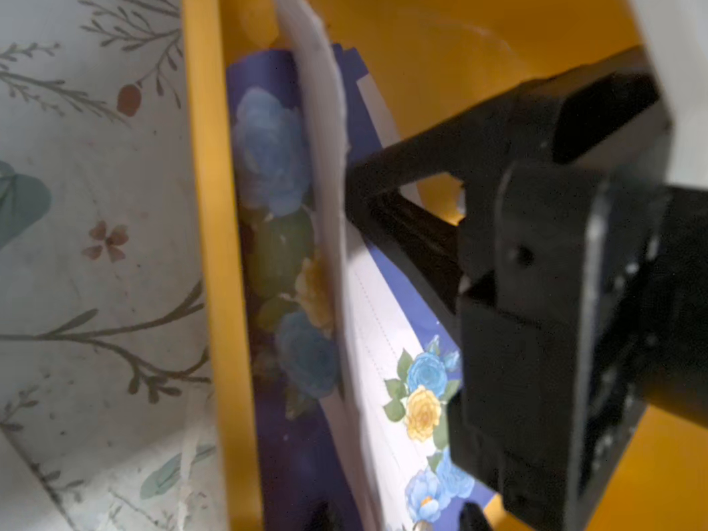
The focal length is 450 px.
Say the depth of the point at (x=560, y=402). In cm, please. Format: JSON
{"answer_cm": 6.6}

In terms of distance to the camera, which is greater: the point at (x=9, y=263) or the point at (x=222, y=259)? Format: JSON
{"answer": "point at (x=9, y=263)"}

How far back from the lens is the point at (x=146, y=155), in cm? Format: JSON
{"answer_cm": 13.4}

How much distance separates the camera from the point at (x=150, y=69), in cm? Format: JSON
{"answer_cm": 13.4}

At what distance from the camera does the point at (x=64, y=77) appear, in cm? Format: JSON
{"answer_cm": 12.6}

